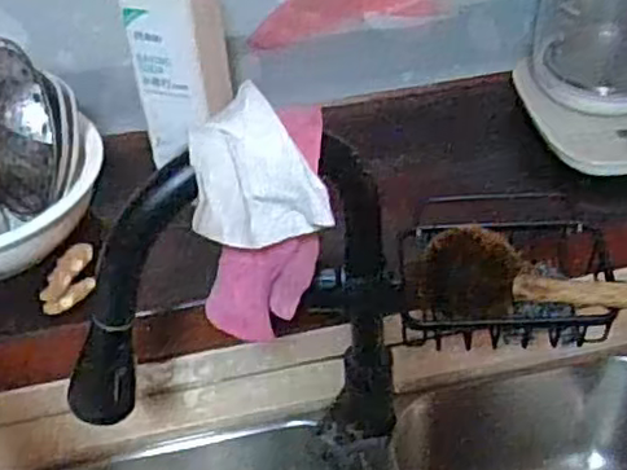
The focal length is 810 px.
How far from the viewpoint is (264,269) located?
1.774ft

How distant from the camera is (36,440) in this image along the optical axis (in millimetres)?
769

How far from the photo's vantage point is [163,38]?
72.8 cm

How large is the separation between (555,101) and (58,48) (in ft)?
1.730

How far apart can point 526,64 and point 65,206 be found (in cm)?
51.8

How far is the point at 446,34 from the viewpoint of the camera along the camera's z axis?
3.063 feet

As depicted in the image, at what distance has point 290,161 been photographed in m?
0.488

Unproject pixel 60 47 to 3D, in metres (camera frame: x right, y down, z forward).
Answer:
(-0.255, -0.187, 0.854)

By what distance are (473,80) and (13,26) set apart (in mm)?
502

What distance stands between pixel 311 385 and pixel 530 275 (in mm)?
275

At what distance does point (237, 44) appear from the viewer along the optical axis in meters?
0.885

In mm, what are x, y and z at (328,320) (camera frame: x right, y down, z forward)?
(13, 72, 672)

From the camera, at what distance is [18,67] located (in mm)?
730

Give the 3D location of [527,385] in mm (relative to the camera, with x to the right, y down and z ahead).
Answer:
(255, 179, 943)

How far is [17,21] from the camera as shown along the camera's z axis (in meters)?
0.833

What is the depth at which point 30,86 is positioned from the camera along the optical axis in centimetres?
72.2
